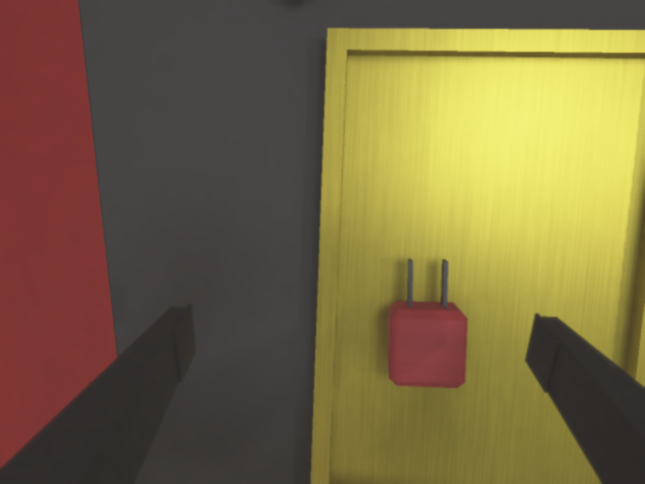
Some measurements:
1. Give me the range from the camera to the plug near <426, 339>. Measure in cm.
Around 16.8 centimetres.
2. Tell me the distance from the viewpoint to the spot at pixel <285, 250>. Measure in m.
Around 0.192 metres.
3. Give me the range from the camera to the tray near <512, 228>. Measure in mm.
Around 180 millimetres.
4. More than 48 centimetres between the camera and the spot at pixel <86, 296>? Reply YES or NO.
YES.
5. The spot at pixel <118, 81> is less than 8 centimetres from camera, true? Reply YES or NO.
NO.
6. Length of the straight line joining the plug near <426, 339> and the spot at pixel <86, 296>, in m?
Around 1.120 metres.
